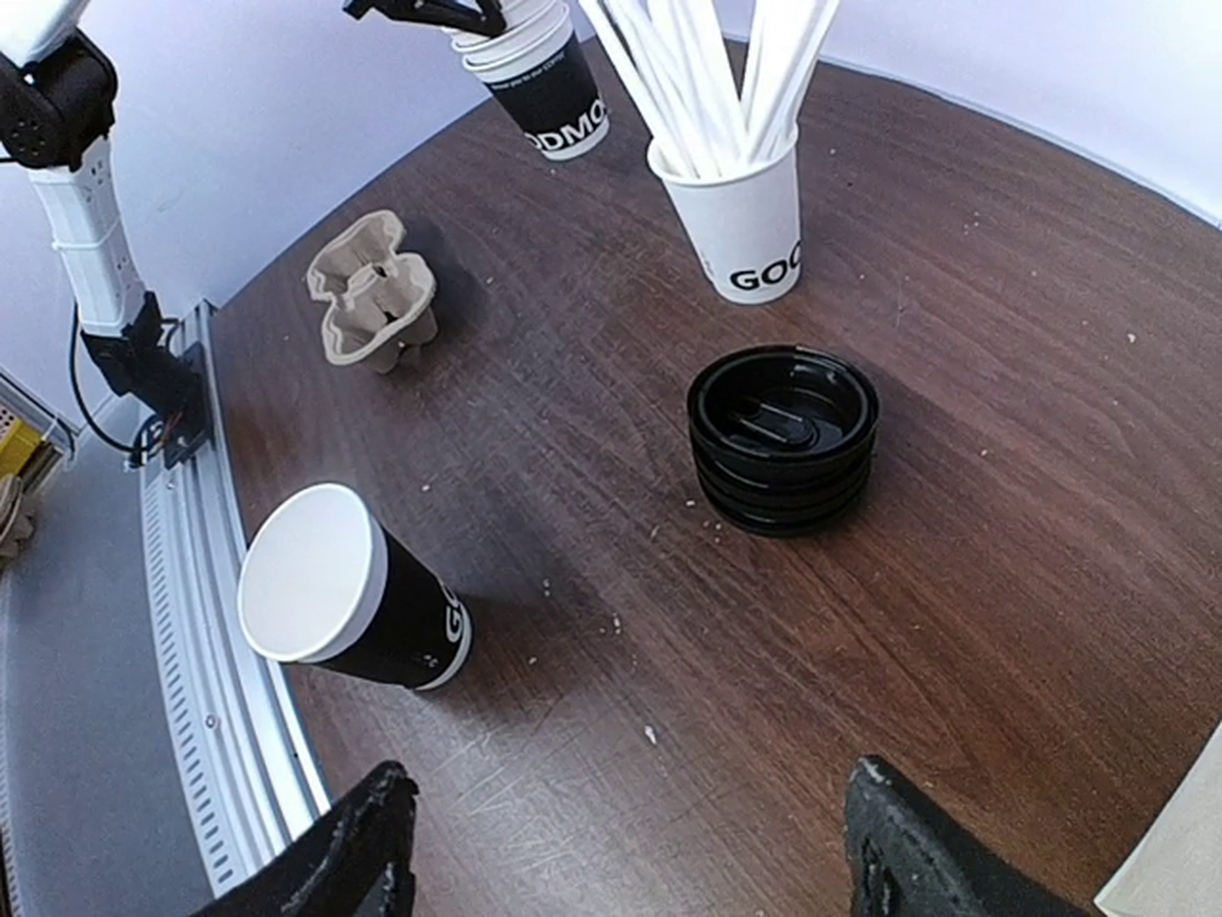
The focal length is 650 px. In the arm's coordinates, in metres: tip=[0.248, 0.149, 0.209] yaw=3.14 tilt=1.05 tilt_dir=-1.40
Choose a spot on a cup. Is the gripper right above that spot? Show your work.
Cup: pixel (333, 597)
Spot straight below the gripper: (769, 826)
Error right in the image ≈ -0.161 m
Error up in the image ≈ 0.090 m
Image right, in the arm's axes = (cos(yaw), sin(yaw)) = (cos(3.14), sin(3.14)) = (-1.000, 0.002)
Image up, in the arm's axes = (-sin(yaw), cos(yaw)) = (-0.002, -1.000)
Move = error right × image right + error up × image up = -0.161 × (-1.000, 0.002) + 0.090 × (-0.002, -1.000) = (0.161, -0.090) m
Target = tip + move = (0.248, 0.149) + (0.161, -0.090) = (0.409, 0.059) m
Distance to move = √(0.161² + (-0.090)²) = 0.184 m
Lined up (within 0.02 m)? 0.184 ≥ 0.02, so no
